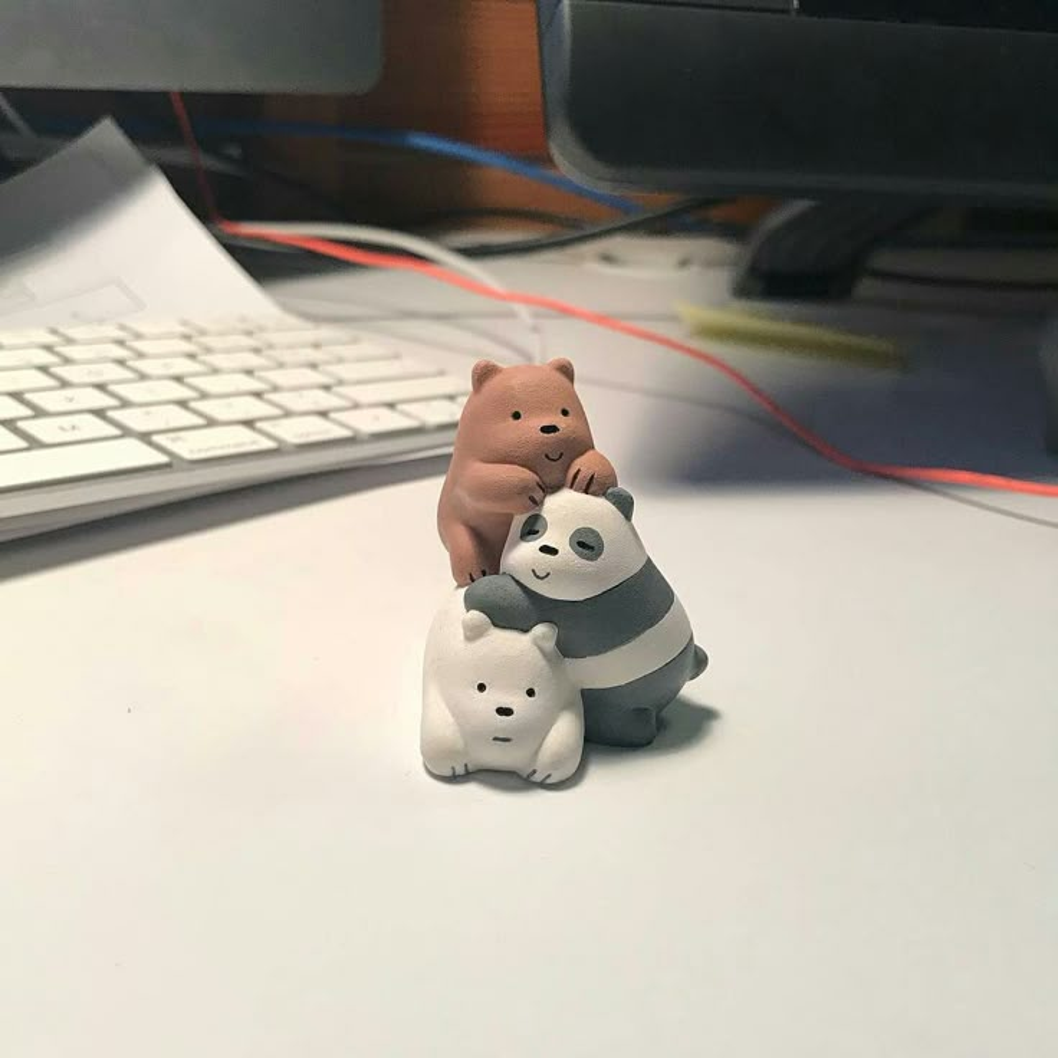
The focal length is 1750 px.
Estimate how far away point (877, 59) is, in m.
0.297
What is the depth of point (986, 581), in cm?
28.0
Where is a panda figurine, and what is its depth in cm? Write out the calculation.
Position in the image: (595, 610)
Opposite edges: (535, 512), (656, 733)
Apparent size = √((656 - 535)² + (733 - 512)²) = 252 px
Actual size ≈ 3.3 cm
Distance = focal length · actual size / apparent size = 1750 · 3.3 / 252 = 22.9 cm
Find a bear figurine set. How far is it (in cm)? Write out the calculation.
Position in the image: (542, 592)
Opposite edges: (528, 365), (557, 782)
Apparent size = √((557 - 528)² + (782 - 365)²) = 418 px
Actual size ≈ 5.5 cm
Distance = focal length · actual size / apparent size = 1750 · 5.5 / 418 = 23.0 cm
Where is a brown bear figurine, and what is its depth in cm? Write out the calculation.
Position in the image: (512, 457)
Opposite edges: (452, 572), (567, 360)
Apparent size = √((567 - 452)² + (572 - 360)²) = 241 px
Actual size ≈ 3.2 cm
Distance = focal length · actual size / apparent size = 1750 · 3.2 / 241 = 23.2 cm
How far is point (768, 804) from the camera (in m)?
0.227
